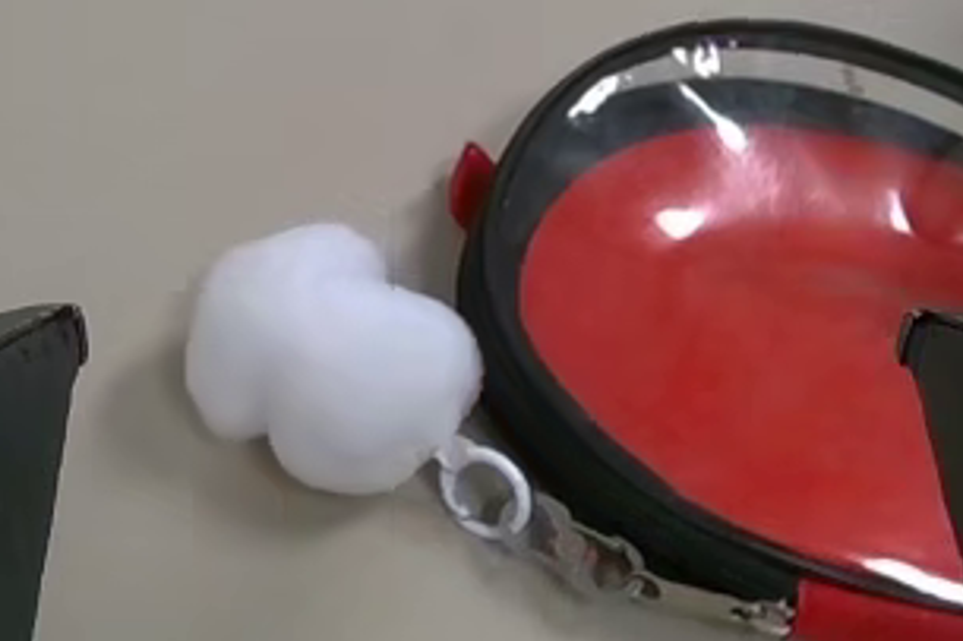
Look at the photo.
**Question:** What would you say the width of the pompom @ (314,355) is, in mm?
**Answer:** 59mm

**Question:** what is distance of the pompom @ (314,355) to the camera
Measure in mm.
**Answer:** 244mm

